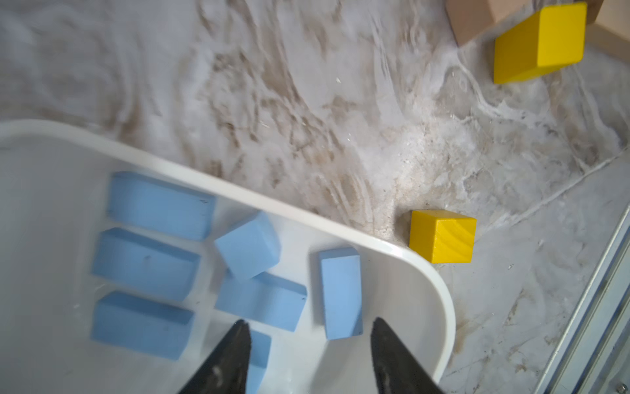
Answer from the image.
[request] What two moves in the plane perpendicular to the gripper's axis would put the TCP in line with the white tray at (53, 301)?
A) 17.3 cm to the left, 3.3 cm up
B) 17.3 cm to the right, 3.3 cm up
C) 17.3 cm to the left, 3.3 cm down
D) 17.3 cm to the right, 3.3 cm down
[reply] C) 17.3 cm to the left, 3.3 cm down
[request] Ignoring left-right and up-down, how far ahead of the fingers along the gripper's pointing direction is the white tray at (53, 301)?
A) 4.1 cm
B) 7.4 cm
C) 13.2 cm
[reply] A) 4.1 cm
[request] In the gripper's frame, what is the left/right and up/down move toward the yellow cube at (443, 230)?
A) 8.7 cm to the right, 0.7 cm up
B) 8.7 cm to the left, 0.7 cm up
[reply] A) 8.7 cm to the right, 0.7 cm up
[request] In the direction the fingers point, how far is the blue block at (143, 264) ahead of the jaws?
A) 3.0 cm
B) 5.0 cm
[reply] B) 5.0 cm
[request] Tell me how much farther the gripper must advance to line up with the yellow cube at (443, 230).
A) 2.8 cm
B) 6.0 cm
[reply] B) 6.0 cm
